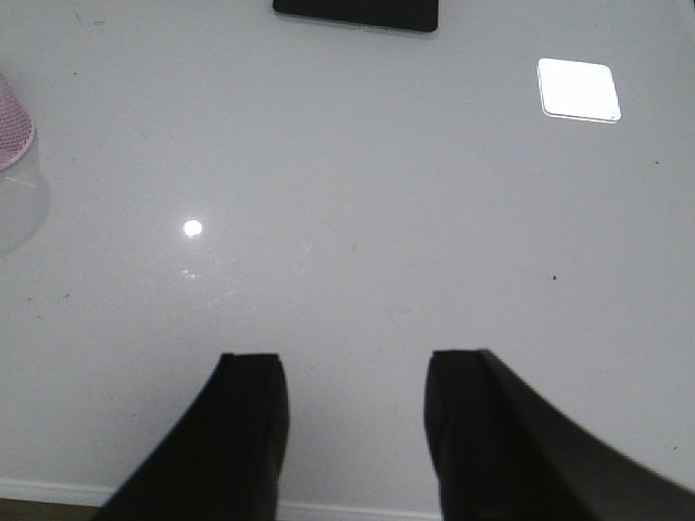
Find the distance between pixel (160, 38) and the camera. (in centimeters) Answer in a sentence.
Seen from the camera, pixel (160, 38) lies at a depth of 49.8 centimeters.

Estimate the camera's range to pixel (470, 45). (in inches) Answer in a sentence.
Measured from the camera, pixel (470, 45) is 20.7 inches away.

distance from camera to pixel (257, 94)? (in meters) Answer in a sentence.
Pixel (257, 94) is at a depth of 0.472 meters.

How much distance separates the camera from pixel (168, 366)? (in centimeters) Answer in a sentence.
Seen from the camera, pixel (168, 366) lies at a depth of 34.7 centimeters.

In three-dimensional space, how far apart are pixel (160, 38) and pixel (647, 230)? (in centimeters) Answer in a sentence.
Taking depth into account, pixel (160, 38) and pixel (647, 230) are 45.4 centimeters apart.

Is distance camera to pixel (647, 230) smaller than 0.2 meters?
Nope.

